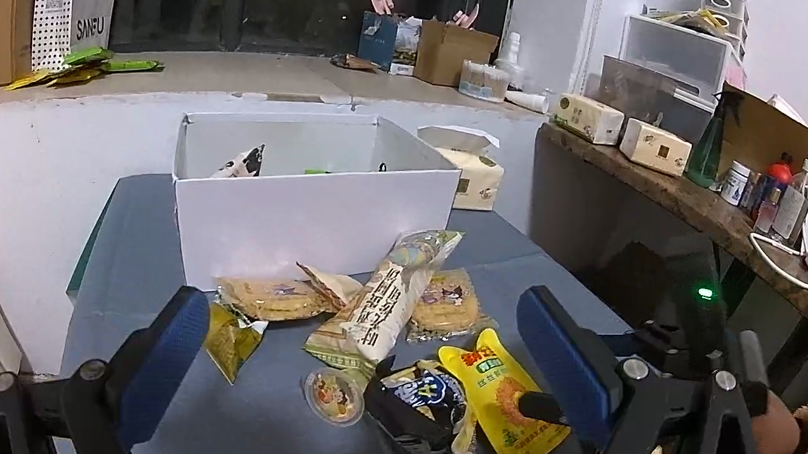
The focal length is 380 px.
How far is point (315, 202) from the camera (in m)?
0.334
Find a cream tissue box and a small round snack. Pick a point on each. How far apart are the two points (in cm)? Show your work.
Cream tissue box: pixel (462, 145), depth ≈ 56.4 cm
Small round snack: pixel (333, 395), depth ≈ 22.7 cm
Gap across the image ≈ 26.4 cm
Depth gap = 56.4 - 22.7 = 33.7 cm
Straight-line distance = √(gap across the image² + depth gap²) = √(26.4² + 33.7²) = 42.8 cm
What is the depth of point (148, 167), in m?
0.519
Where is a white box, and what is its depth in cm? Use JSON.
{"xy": [337, 222], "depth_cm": 35.4}
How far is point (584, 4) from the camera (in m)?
0.719
